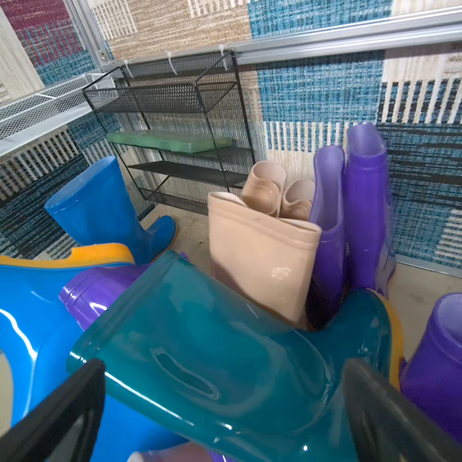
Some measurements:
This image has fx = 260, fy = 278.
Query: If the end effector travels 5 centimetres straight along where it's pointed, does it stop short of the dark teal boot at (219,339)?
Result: yes
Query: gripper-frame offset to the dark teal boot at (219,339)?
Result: 0.6 centimetres to the left, then 10.3 centimetres down, then 10.9 centimetres forward
